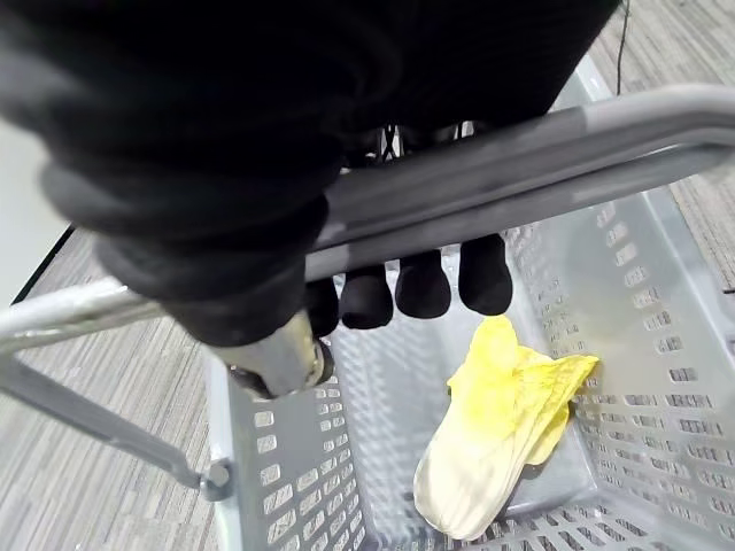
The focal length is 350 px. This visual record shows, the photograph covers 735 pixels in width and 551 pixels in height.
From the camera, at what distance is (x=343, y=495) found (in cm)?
31.5

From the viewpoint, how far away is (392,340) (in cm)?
41.8

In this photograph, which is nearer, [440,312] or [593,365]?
[440,312]

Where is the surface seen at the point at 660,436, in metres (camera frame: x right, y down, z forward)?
(0.200, 0.098, 0.229)

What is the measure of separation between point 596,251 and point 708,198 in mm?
472

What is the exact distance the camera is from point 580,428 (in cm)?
32.1

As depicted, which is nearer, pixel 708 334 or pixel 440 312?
pixel 440 312

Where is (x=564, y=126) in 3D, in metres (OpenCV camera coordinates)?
(0.040, -0.032, 0.068)

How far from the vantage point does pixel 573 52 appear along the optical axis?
6.1 cm

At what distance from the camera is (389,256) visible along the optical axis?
0.10 meters

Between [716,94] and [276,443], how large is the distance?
0.811 feet

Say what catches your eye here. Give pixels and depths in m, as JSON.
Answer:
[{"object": "yellow cabbage", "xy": [494, 442], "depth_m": 0.326}]

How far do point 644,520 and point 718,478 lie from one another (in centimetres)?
8.3

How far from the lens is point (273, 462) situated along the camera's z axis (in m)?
0.22

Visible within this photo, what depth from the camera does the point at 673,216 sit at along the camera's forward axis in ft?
0.62

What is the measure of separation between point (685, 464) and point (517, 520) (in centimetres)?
14.8

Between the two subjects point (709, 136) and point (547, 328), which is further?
point (547, 328)

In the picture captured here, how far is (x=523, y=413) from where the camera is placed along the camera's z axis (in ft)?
1.04
